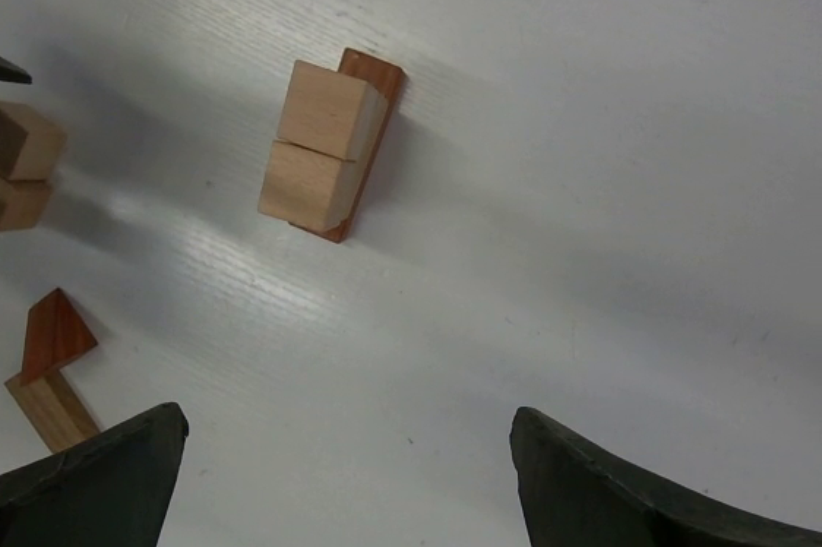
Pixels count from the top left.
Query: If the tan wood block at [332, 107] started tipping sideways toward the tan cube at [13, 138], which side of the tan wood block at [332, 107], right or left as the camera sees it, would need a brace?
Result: left
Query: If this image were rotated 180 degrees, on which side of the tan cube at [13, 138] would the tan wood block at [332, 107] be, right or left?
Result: left
